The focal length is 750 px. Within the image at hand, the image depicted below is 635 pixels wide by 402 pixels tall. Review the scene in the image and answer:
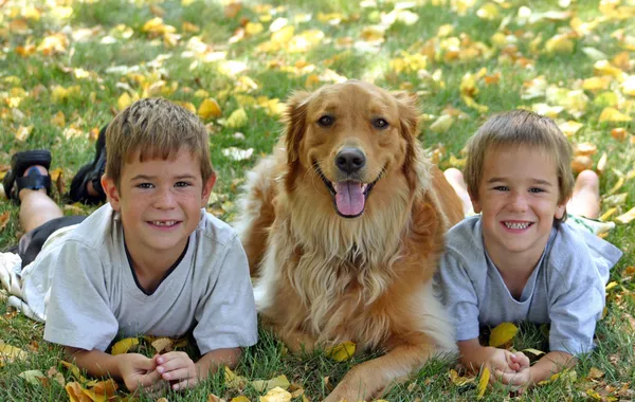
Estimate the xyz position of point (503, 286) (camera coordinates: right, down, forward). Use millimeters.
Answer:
(821, 377, 3316)

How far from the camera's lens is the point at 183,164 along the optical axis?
2.92 metres

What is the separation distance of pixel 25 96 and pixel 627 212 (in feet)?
14.1

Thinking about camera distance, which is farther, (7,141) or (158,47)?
(158,47)

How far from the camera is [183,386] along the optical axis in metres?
2.79

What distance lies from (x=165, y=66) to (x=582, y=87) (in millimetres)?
3533

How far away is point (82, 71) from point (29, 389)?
13.1ft

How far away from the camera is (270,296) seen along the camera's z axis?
3.54m

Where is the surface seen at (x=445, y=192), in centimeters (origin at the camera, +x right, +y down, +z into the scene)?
(66, -5, 388)

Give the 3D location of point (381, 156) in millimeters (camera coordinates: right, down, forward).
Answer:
(272, -191, 3189)

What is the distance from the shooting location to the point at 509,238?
318 centimetres

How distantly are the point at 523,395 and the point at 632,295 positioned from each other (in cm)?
102

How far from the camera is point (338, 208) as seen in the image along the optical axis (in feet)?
10.5

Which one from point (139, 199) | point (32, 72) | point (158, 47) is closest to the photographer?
point (139, 199)

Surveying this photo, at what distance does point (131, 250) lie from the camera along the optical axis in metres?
3.05

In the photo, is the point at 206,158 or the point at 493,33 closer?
the point at 206,158

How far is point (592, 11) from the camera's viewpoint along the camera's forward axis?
26.0ft

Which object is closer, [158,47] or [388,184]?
[388,184]

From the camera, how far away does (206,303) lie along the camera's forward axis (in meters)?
3.16

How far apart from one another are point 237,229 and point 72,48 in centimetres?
355

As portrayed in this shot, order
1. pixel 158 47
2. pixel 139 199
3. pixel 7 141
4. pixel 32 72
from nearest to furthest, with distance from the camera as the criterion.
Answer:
pixel 139 199
pixel 7 141
pixel 32 72
pixel 158 47

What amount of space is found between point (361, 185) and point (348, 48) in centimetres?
425

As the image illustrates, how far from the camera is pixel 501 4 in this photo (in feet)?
27.2
